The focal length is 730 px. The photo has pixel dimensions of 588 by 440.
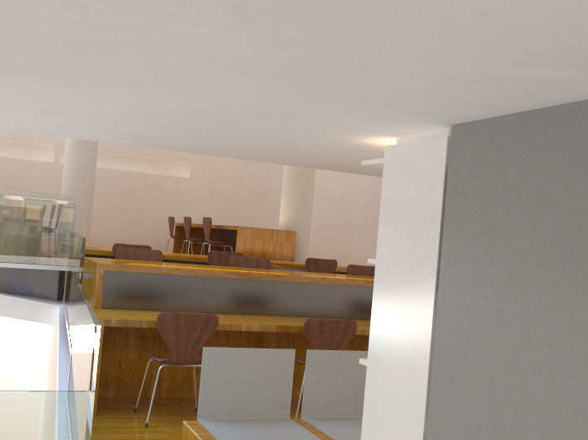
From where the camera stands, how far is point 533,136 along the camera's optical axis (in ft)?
5.66

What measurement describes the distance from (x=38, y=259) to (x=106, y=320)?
3659mm

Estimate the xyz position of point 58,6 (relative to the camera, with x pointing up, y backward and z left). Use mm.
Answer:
(355, -1208, 390)

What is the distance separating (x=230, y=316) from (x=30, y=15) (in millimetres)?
4067

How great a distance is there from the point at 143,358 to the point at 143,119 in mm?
3040

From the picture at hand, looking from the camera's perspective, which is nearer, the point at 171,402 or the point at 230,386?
the point at 230,386

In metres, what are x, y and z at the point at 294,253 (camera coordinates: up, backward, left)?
(-0.41, -9.02, -0.01)

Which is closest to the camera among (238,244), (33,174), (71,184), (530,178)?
(530,178)

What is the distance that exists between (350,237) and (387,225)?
9.24m

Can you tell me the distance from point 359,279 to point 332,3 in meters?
4.86

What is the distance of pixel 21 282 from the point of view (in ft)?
26.1

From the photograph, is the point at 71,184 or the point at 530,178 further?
the point at 71,184

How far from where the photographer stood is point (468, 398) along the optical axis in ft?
6.10

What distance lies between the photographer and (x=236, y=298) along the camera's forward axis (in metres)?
5.41

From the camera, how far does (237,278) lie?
540 centimetres

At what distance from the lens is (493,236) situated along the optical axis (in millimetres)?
1826

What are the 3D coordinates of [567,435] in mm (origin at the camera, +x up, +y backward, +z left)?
(-453, -1545, -574)

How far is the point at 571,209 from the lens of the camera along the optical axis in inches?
62.7

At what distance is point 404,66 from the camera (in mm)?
1425

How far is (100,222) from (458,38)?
11.0 meters

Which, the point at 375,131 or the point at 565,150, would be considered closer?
the point at 565,150

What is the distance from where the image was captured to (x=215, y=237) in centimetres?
1188

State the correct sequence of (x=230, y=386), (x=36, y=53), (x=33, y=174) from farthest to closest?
1. (x=33, y=174)
2. (x=230, y=386)
3. (x=36, y=53)
